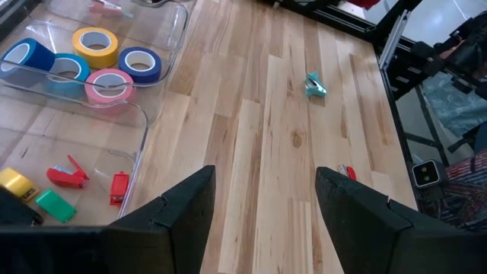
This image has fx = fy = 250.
[request] Swinging the camera left or right: which one points it more at the tape?
[reply] Left
[request] If only the gripper can be moved, which way, left or right, should it go in the camera image to line up with the tape?
[reply] Left
